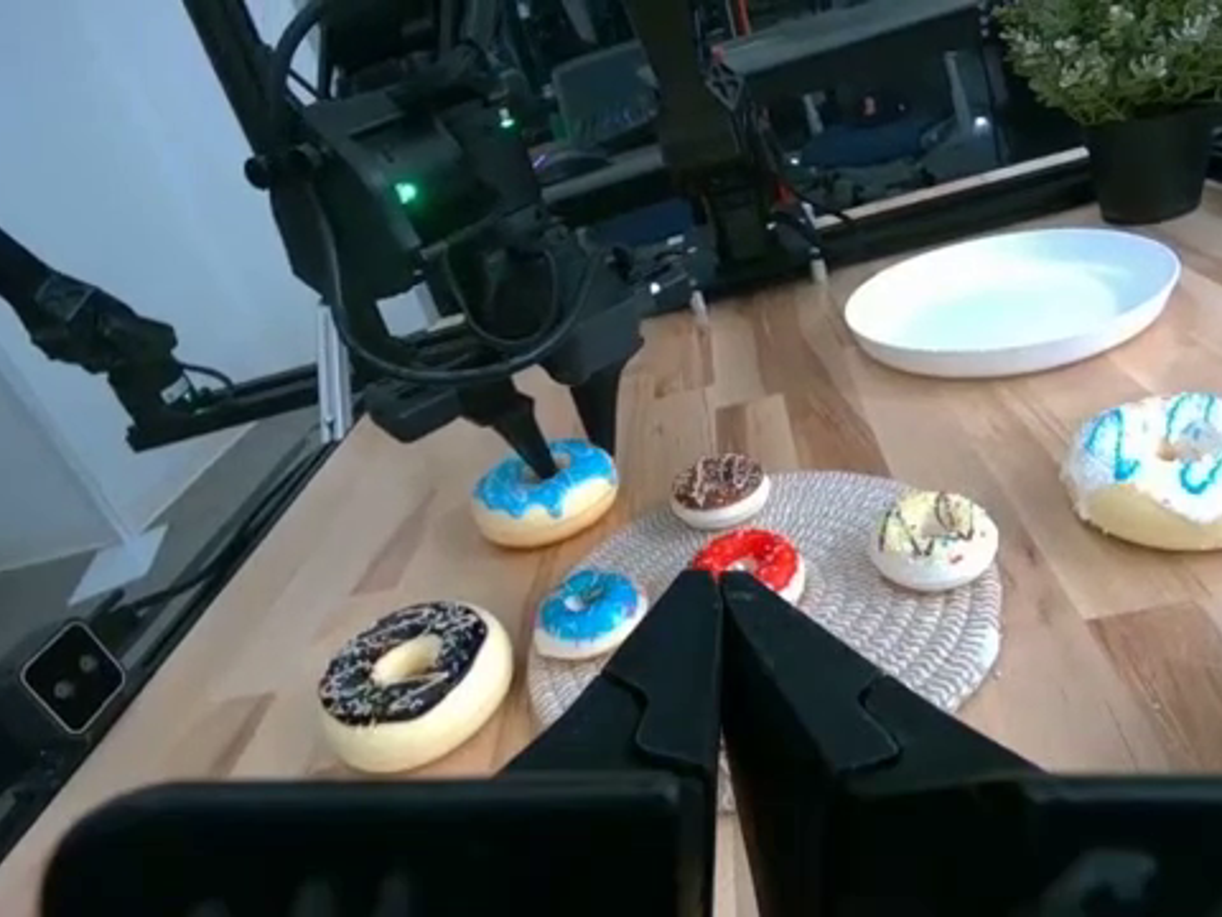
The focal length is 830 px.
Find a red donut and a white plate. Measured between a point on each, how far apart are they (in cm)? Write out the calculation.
Red donut: pixel (752, 548), depth: about 33.8 cm
White plate: pixel (1014, 304), depth: about 52.8 cm
Difference across the image: about 23.6 cm
Depth difference = 52.8 - 33.8 = 19.0 cm
Distance = sqrt(difference across the image^2 + depth difference^2) = sqrt(23.6^2 + 19.0^2) = 30.3 cm
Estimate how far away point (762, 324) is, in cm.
64.2
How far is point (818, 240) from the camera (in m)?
0.709
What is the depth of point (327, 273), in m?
0.332
